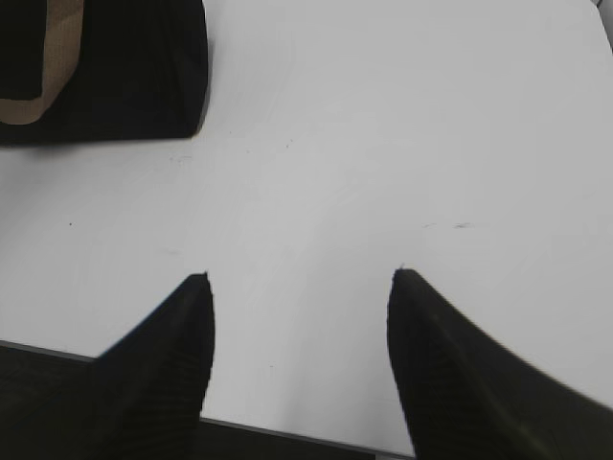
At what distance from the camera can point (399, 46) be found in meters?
0.518

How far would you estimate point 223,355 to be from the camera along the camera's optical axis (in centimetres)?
32.6

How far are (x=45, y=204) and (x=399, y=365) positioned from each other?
0.374 meters

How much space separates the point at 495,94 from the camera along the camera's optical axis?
0.477 m

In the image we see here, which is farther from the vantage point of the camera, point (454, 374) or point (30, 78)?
point (30, 78)

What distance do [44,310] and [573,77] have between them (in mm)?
534

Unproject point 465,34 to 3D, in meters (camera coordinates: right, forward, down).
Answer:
(0.177, 0.532, -0.201)

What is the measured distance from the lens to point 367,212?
39.4 cm

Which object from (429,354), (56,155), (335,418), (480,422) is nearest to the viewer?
(480,422)

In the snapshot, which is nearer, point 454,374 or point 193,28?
point 454,374

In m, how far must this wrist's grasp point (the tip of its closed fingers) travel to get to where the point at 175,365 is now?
0.042

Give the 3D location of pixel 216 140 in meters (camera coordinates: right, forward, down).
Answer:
(-0.085, 0.438, -0.067)

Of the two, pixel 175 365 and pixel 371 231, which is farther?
pixel 371 231

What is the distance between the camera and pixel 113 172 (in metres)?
0.414

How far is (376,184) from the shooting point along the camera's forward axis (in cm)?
41.1

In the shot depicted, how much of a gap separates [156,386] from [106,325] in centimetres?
29.2

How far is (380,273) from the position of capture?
363 mm

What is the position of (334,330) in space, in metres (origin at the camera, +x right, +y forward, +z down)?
(0.019, 0.337, 0.084)

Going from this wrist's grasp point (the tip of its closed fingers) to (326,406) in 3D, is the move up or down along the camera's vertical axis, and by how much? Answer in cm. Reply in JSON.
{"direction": "down", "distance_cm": 10.1}

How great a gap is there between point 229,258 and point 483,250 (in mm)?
201

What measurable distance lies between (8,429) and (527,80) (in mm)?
530

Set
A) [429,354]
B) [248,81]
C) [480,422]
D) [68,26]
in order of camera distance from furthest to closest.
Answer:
[248,81], [68,26], [429,354], [480,422]

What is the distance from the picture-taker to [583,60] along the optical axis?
1.665 feet

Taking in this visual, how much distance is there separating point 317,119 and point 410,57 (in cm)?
13.7

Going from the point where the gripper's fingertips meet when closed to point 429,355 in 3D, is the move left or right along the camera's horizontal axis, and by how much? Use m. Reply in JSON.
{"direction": "right", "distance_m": 0.025}

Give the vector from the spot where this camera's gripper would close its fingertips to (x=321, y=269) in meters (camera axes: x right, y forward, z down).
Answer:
(0.011, 0.243, 0.019)

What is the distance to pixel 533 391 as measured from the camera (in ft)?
0.233
